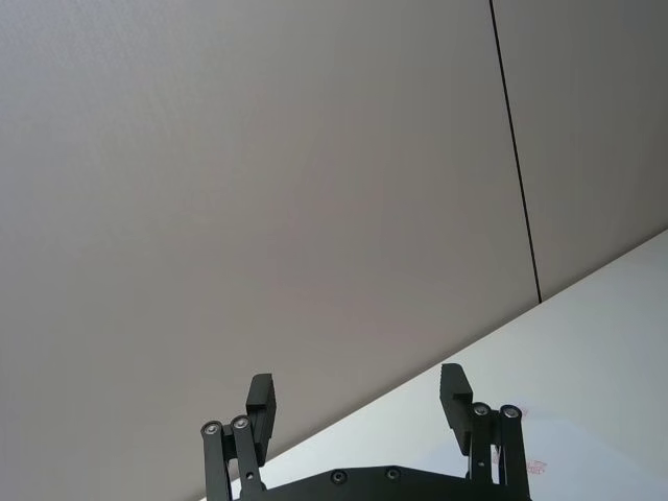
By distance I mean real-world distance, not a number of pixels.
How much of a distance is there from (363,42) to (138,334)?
0.36 meters

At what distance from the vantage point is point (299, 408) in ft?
1.49

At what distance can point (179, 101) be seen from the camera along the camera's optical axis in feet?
1.19

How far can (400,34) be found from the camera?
437 mm

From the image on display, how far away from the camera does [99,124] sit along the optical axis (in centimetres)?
34.0

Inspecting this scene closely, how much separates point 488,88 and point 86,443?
572 millimetres

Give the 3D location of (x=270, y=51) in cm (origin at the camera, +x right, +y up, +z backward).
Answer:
(-5.9, 19.0, -38.6)

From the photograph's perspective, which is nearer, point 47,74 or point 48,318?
point 47,74

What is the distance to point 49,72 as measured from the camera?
32.1 cm

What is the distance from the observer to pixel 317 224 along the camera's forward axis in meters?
0.43

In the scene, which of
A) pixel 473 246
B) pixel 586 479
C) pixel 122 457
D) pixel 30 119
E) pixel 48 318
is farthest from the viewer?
pixel 473 246

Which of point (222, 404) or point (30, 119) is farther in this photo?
point (222, 404)

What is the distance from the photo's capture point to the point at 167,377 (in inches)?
15.47

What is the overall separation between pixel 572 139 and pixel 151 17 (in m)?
0.54

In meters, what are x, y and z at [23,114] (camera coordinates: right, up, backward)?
(-0.242, 0.108, -0.318)

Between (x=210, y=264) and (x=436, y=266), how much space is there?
0.884ft

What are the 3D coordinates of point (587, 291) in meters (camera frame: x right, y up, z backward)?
(0.300, -0.047, -0.481)

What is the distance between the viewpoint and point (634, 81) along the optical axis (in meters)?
0.60

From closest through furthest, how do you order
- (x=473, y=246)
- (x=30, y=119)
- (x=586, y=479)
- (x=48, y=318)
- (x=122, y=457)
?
(x=586, y=479) < (x=30, y=119) < (x=48, y=318) < (x=122, y=457) < (x=473, y=246)

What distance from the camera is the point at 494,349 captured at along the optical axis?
0.43 metres

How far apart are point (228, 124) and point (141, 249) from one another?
5.47 inches

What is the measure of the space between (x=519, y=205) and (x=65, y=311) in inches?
20.87

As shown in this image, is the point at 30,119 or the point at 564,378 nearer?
the point at 30,119
